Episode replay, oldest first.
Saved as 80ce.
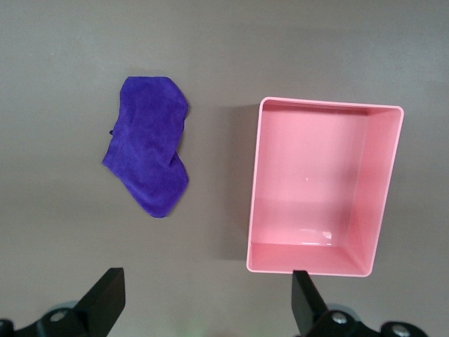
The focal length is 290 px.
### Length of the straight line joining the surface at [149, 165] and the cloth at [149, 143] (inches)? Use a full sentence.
The straight-line distance between the surface at [149, 165] and the cloth at [149, 143] is 1.8 in.

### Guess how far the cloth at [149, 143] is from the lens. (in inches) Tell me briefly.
The cloth at [149, 143] sits 22.2 in from the camera.

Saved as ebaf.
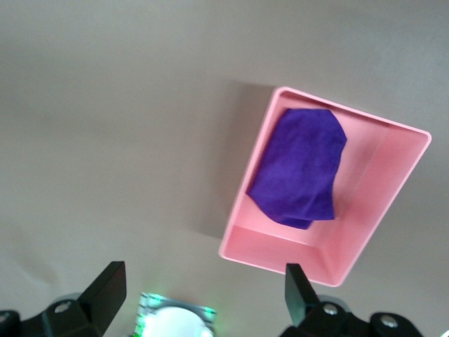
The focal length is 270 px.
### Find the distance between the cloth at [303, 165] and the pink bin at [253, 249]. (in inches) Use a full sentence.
The cloth at [303, 165] and the pink bin at [253, 249] sit about 7.6 in from each other.

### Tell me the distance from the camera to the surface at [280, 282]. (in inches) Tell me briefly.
The surface at [280, 282] sits 25.6 in from the camera.

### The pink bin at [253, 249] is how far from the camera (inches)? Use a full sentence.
As far as I can tell, the pink bin at [253, 249] is 21.4 in from the camera.

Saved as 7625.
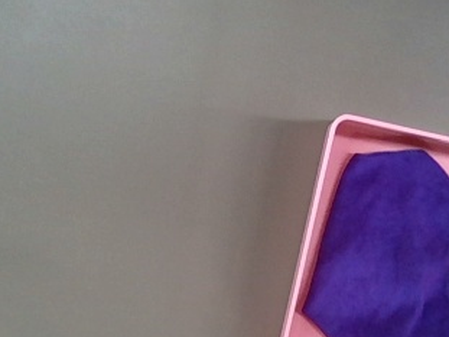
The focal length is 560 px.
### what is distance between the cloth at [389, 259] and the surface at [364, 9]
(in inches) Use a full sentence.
Between the cloth at [389, 259] and the surface at [364, 9], the distance is 10.2 in.

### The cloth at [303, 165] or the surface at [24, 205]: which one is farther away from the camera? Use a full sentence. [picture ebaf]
Between the cloth at [303, 165] and the surface at [24, 205], the greater distance from the camera belongs to the surface at [24, 205].

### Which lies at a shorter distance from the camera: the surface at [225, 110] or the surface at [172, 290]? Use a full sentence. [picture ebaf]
In the depth comparison of the surface at [225, 110] and the surface at [172, 290], the closer one is the surface at [225, 110].

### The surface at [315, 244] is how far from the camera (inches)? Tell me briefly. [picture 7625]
The depth of the surface at [315, 244] is 23.8 in.

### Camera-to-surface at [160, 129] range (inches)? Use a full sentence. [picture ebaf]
The surface at [160, 129] lies at roughly 20.2 in from the camera.

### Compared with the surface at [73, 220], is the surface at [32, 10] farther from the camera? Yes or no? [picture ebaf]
no

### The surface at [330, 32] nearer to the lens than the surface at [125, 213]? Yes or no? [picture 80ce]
yes

